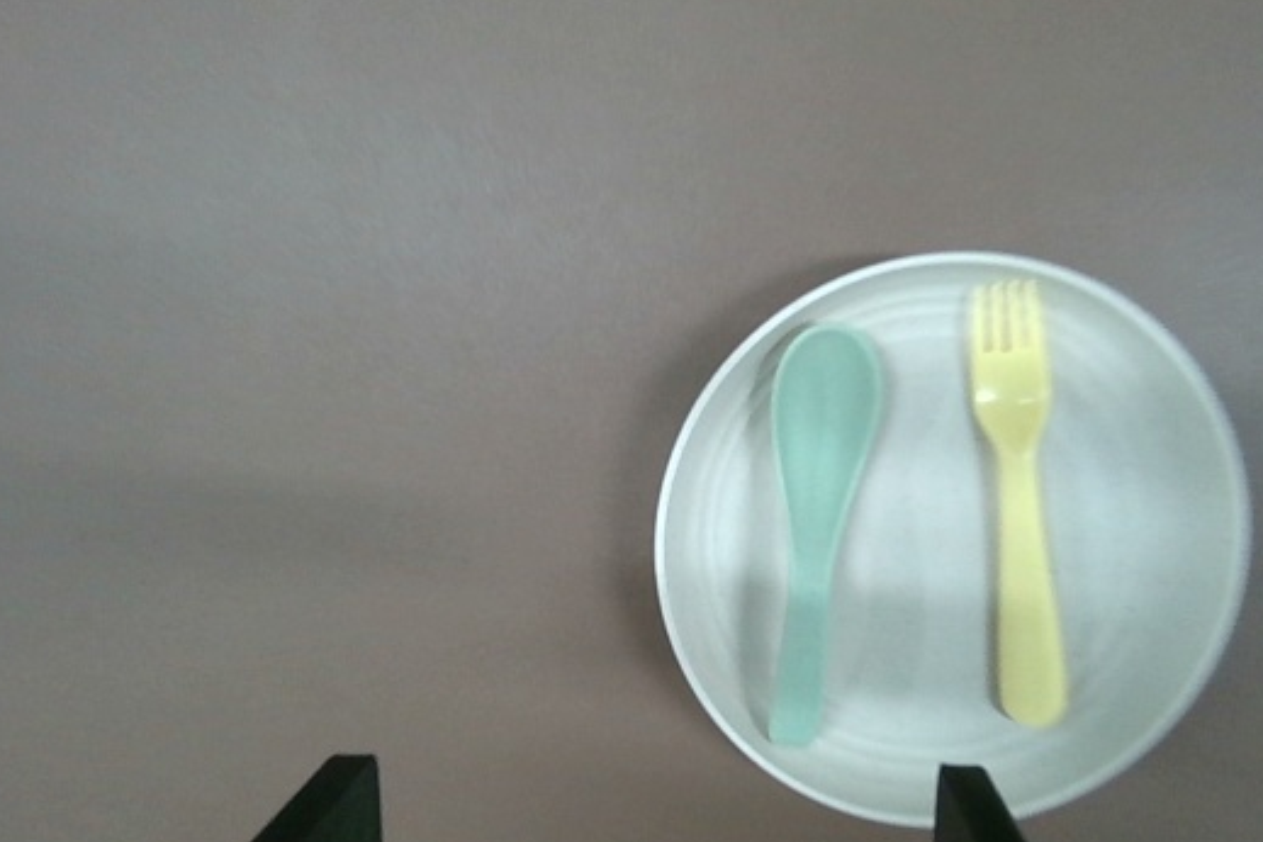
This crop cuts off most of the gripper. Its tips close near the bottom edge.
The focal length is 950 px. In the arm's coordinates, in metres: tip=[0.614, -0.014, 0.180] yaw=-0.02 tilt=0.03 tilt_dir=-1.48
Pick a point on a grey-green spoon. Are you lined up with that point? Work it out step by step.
Grey-green spoon: at (826, 402)
Spot straight below the gripper: (687, 577)
Gap right in the picture ≈ 0.049 m
Gap up in the picture ≈ 0.061 m
Picture right, in the arm's axes = (cos(yaw), sin(yaw)) = (cos(-0.02), sin(-0.02)) = (1.000, -0.020)
Picture up, in the arm's axes = (-sin(yaw), cos(yaw)) = (0.020, 1.000)
Move = gap right · picture right + gap up · picture up = 0.049 · (1.000, -0.020) + 0.061 · (0.020, 1.000) = (0.050, 0.060) m
New position = tip + move = (0.614, -0.014) + (0.050, 0.060) = (0.664, 0.046) m
Distance to move = √(0.050² + 0.060²) = 0.078 m
Lined up (within 0.02 m)? 0.078 ≥ 0.02, so no
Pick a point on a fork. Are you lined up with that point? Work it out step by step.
Fork: at (1011, 366)
Spot straight below the gripper: (687, 577)
Gap right in the picture ≈ 0.114 m
Gap up in the picture ≈ 0.071 m
Picture right, in the arm's axes = (cos(yaw), sin(yaw)) = (cos(-0.02), sin(-0.02)) = (1.000, -0.020)
Picture up, in the arm's axes = (-sin(yaw), cos(yaw)) = (0.020, 1.000)
Move = gap right · picture right + gap up · picture up = 0.114 · (1.000, -0.020) + 0.071 · (0.020, 1.000) = (0.115, 0.069) m
New position = tip + move = (0.614, -0.014) + (0.115, 0.069) = (0.729, 0.055) m
Distance to move = √(0.115² + 0.069²) = 0.134 m
Lined up (within 0.02 m)? 0.134 ≥ 0.02, so no
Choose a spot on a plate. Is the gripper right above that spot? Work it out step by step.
Plate: at (1140, 456)
Spot straight below the gripper: (687, 577)
Gap right in the picture ≈ 0.162 m
Gap up in the picture ≈ 0.038 m
Picture right, in the arm's axes = (cos(yaw), sin(yaw)) = (cos(-0.02), sin(-0.02)) = (1.000, -0.020)
Picture up, in the arm's axes = (-sin(yaw), cos(yaw)) = (0.020, 1.000)
Move = gap right · picture right + gap up · picture up = 0.162 · (1.000, -0.020) + 0.038 · (0.020, 1.000) = (0.163, 0.035) m
New position = tip + move = (0.614, -0.014) + (0.163, 0.035) = (0.777, 0.021) m
Distance to move = √(0.163² + 0.035²) = 0.167 m
Lined up (within 0.02 m)? 0.167 ≥ 0.02, so no
